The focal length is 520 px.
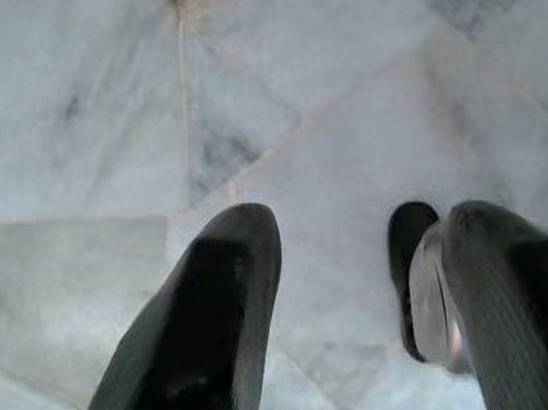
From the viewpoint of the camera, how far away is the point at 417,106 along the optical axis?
659 mm

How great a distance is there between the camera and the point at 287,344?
2.213ft

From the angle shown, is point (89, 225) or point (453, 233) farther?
point (89, 225)

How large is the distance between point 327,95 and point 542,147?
0.948 ft

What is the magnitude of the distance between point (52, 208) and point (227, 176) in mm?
249

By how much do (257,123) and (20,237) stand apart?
1.193 feet

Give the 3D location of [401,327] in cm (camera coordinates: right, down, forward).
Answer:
(16.5, 15.7, 65.1)

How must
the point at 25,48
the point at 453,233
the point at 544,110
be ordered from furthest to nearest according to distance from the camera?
the point at 25,48, the point at 544,110, the point at 453,233

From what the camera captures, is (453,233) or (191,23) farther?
(191,23)

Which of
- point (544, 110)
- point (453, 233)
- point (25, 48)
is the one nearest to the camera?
point (453, 233)

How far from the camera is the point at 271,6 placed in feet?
2.287

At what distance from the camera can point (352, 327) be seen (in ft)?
2.169

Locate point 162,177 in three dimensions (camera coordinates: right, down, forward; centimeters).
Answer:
(-14.8, -3.7, 71.2)

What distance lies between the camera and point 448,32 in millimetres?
657

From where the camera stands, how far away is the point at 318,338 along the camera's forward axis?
66.8 cm

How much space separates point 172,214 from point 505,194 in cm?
44.0

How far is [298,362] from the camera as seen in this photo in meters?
0.673

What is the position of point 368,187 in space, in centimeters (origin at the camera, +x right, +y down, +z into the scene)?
(12.6, -2.2, 66.5)

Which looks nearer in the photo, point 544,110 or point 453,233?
point 453,233

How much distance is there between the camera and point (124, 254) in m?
0.718

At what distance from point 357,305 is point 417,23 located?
0.383m

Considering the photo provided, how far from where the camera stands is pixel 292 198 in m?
0.681

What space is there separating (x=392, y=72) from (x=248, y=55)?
0.197m
